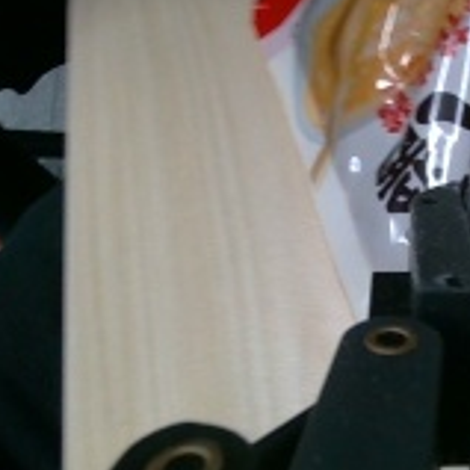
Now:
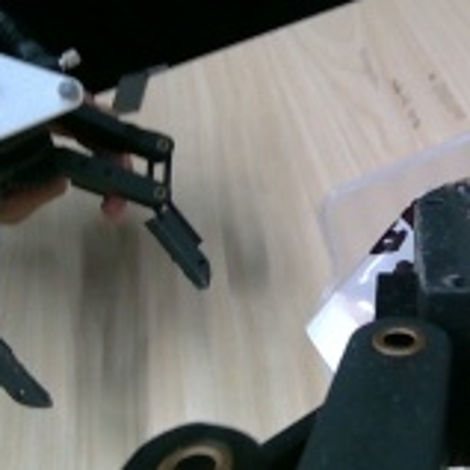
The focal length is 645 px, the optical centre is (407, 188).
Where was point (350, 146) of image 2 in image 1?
out of view
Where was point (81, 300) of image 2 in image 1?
out of view
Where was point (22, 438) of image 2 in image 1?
[136, 124]
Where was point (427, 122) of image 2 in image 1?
out of view
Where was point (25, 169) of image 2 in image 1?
out of view
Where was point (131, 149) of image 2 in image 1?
out of view
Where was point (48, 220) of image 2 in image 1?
out of view
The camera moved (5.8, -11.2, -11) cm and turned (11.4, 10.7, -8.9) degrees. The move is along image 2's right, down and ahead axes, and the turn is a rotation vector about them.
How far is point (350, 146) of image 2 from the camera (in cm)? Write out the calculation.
In image 1: out of view, so can't triangulate
Depth by eye ~ 38.5 cm
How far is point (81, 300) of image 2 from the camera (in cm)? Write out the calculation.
In image 1: out of view, so can't triangulate
Depth by eye ~ 34.4 cm
